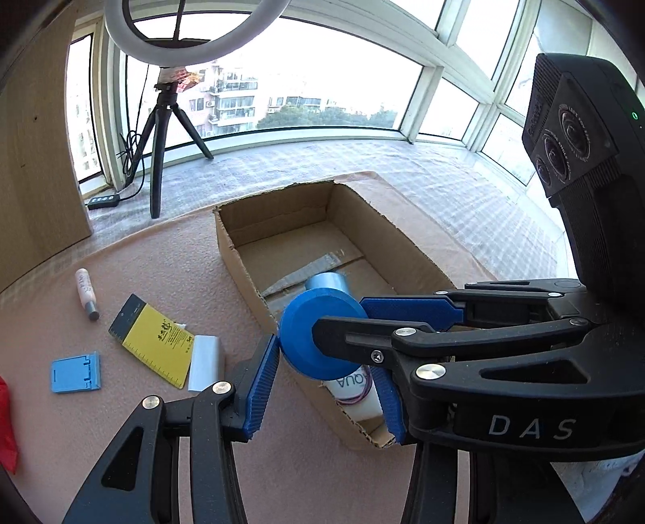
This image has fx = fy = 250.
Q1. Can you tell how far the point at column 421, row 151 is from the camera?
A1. Maybe 75.8 cm.

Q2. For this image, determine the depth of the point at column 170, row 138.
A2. Maybe 37.4 cm.

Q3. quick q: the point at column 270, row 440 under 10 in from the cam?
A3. Yes.

